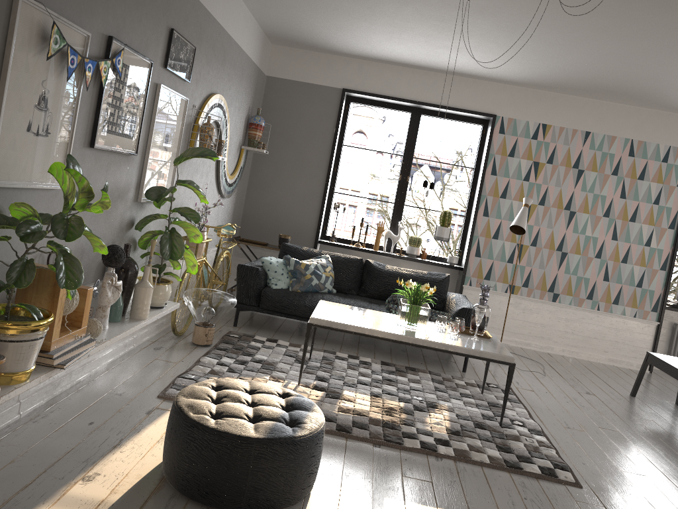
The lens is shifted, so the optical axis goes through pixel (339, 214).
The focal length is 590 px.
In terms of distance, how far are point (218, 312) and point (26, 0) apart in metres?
2.73

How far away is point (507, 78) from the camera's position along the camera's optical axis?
6.57 meters

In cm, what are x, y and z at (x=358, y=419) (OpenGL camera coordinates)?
(12, -128, -367)

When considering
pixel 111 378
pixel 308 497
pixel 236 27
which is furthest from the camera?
pixel 236 27

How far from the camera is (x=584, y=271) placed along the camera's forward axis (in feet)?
22.5

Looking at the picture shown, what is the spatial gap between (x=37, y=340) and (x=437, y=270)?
5.44m

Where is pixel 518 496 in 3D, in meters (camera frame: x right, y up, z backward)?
(0.94, -1.48, -3.07)

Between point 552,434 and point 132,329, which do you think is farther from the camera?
point 552,434

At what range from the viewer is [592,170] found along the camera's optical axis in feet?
22.4

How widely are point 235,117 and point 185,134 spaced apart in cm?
145

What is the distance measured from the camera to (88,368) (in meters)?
3.63

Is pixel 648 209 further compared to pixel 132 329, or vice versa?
pixel 648 209

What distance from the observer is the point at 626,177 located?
6.79m

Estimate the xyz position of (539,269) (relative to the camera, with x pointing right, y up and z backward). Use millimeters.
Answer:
(2361, -645, -6883)

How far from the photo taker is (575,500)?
3.16 metres

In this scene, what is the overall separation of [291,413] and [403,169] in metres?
4.77

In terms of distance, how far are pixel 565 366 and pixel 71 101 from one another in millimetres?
5554

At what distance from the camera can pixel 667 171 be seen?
676cm

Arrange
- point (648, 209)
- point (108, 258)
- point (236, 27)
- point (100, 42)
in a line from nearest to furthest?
point (100, 42) < point (108, 258) < point (236, 27) < point (648, 209)

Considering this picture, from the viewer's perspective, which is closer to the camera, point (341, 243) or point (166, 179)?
point (166, 179)

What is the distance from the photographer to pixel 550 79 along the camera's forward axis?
6.28m

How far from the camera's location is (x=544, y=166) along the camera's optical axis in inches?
270

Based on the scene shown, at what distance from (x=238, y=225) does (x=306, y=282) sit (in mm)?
1795
